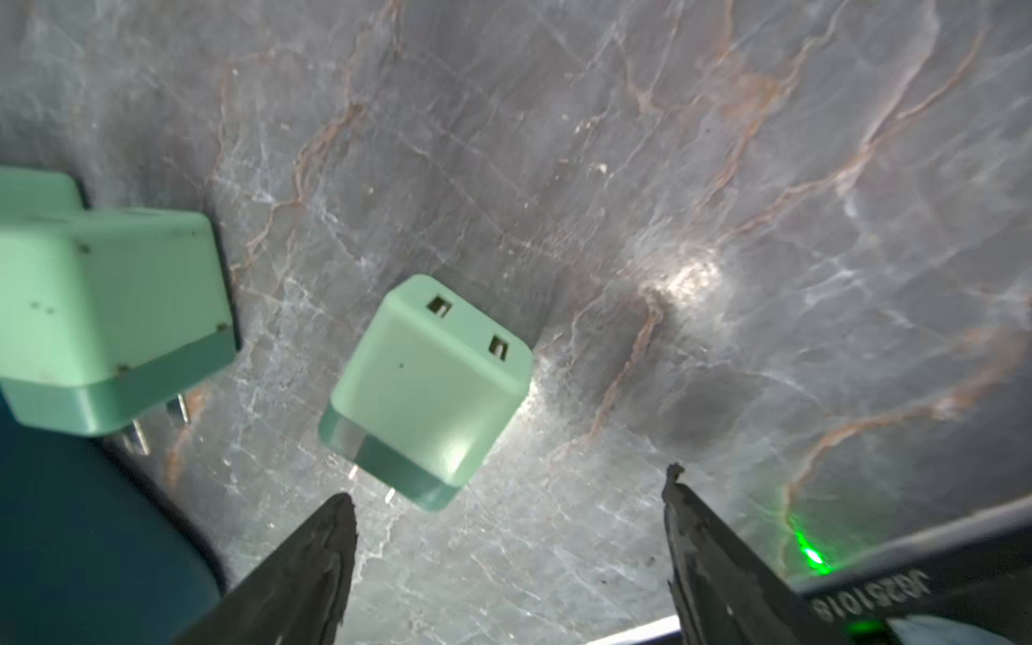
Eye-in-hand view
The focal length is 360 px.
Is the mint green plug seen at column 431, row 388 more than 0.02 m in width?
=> yes
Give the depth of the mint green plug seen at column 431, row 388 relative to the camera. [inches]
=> approximately 3 in
